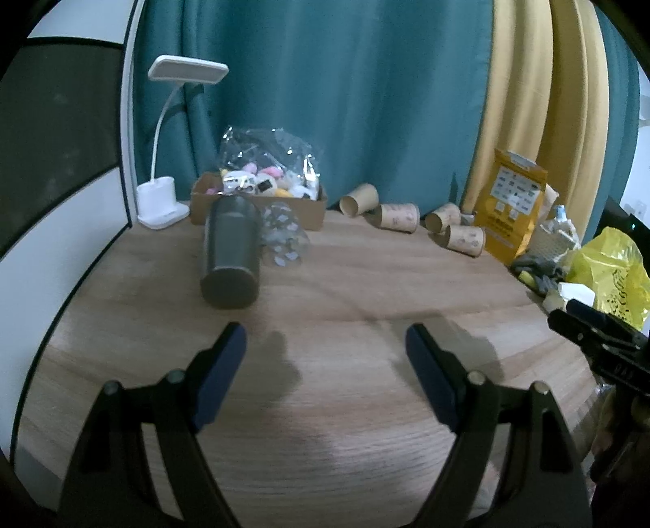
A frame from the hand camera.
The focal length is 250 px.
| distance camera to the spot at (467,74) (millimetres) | 407 |
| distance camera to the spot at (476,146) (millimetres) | 550 |
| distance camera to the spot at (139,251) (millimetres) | 340 |
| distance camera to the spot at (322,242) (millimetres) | 455 |
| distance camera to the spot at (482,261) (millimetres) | 495 |
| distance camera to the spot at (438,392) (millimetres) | 74 |
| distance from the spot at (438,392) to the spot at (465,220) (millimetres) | 678 |
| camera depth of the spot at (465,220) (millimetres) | 618 |
